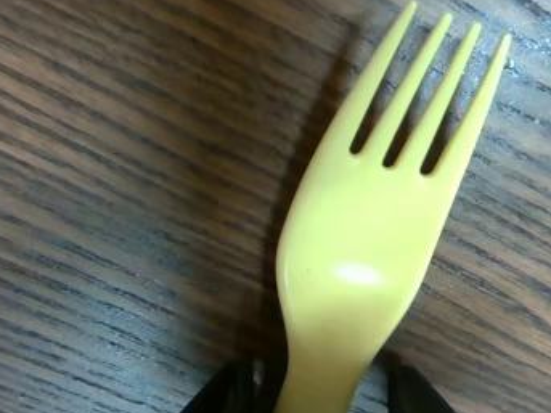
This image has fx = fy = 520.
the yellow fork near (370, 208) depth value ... 0.082 metres
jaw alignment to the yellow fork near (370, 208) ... 0.008 metres to the right and 0.035 metres up
